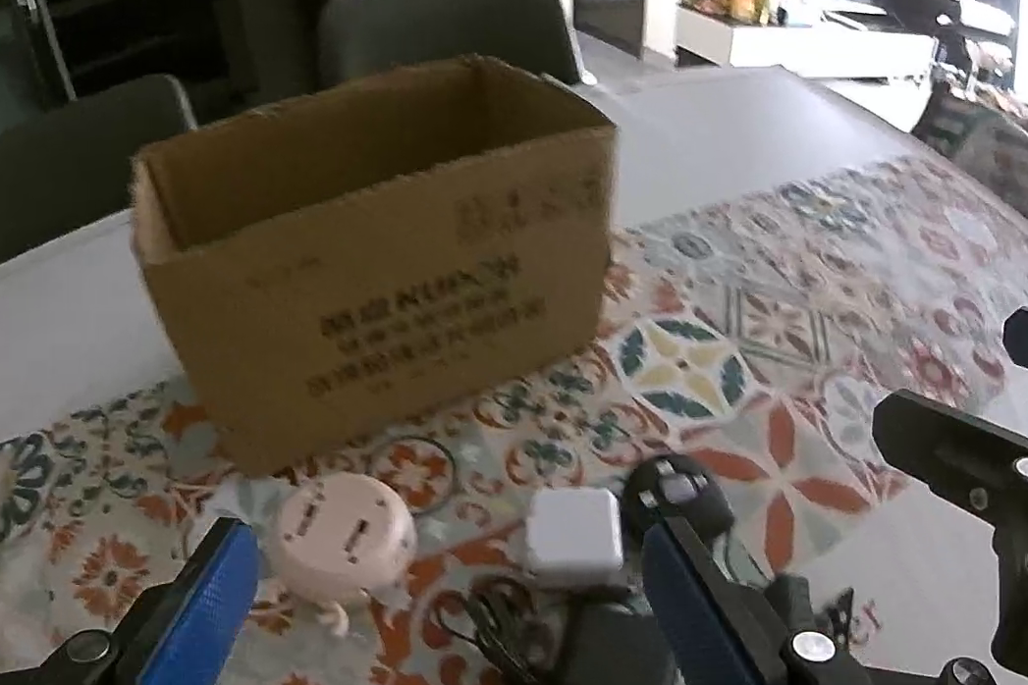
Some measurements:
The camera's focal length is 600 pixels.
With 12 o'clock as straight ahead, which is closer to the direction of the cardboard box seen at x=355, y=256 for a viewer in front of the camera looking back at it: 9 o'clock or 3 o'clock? 3 o'clock
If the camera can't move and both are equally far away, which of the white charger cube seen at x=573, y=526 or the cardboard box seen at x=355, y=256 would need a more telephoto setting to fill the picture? the white charger cube
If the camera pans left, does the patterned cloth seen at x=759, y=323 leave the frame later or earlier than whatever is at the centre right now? earlier
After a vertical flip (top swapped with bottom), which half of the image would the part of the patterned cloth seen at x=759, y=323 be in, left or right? right
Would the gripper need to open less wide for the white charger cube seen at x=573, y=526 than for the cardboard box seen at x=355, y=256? yes
